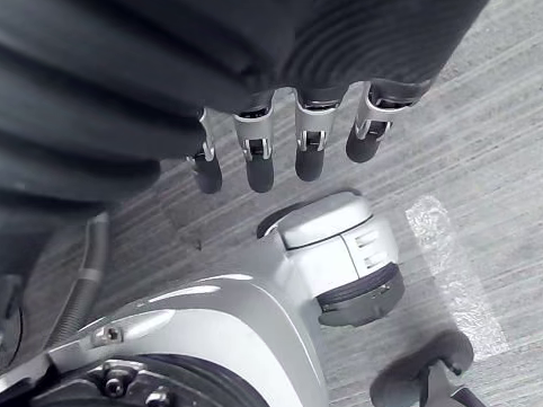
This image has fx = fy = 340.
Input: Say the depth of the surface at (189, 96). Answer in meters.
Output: Roughly 0.063 m.
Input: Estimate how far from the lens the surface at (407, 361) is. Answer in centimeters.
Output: Roughly 61.5 cm.
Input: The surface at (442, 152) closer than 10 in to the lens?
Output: No.
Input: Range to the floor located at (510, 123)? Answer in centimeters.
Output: Roughly 58.1 cm.
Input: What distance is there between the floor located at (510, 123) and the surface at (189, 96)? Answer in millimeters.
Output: Roughly 647 mm.
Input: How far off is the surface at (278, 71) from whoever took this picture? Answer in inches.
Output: Roughly 3.1 in.
